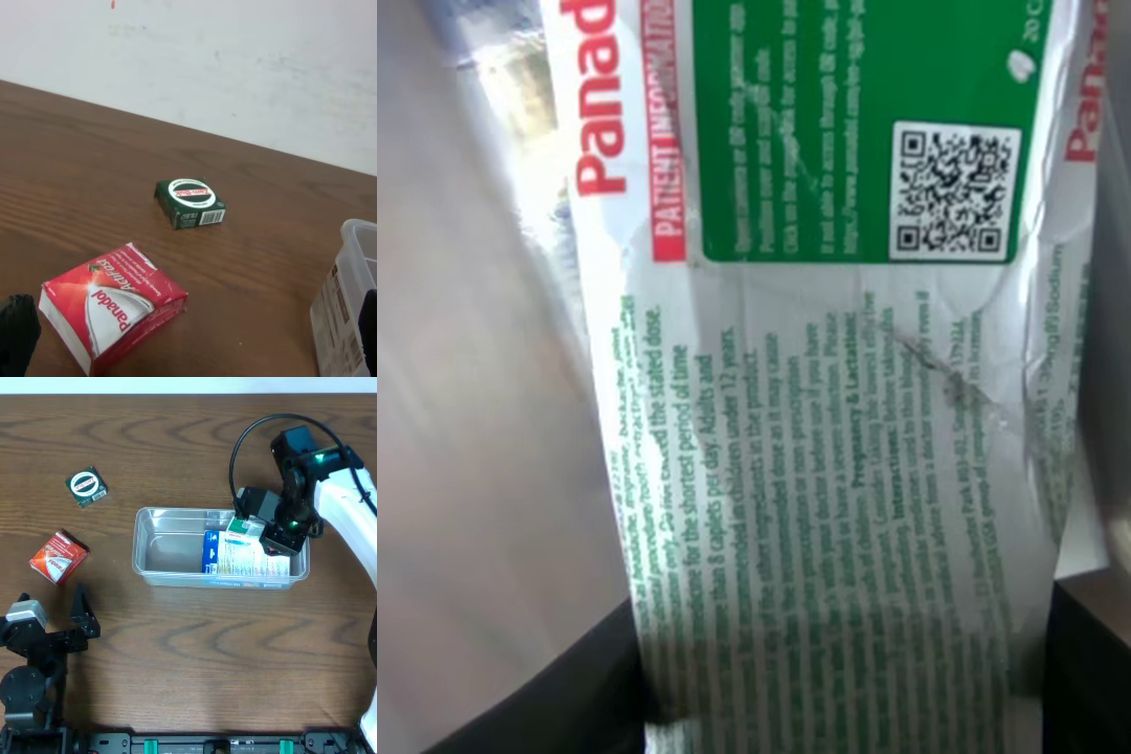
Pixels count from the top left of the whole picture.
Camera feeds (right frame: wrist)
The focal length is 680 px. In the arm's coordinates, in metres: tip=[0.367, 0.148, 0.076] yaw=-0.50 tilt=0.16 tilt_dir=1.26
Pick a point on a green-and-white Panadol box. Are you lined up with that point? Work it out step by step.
Green-and-white Panadol box: pixel (840, 522)
Where the gripper would land: (851, 623)
Error right in the picture ≈ 0.000 m
Error up in the picture ≈ 0.026 m
Picture right, in the arm's axes = (cos(yaw), sin(yaw)) = (cos(-0.50), sin(-0.50)) = (0.878, -0.479)
Picture up, in the arm's axes = (-sin(yaw), cos(yaw)) = (0.479, 0.878)
Move = error right * picture right + error up * picture up = 0.000 * (0.878, -0.479) + 0.026 * (0.479, 0.878) = (0.012, 0.023) m
New position = tip + move = (0.367, 0.148) + (0.012, 0.023) = (0.379, 0.171) m
Length of the move = sqrt(0.012^2 + 0.023^2) = 0.026 m
Lined up (within 0.02 m)? 0.026 >= 0.02, so no
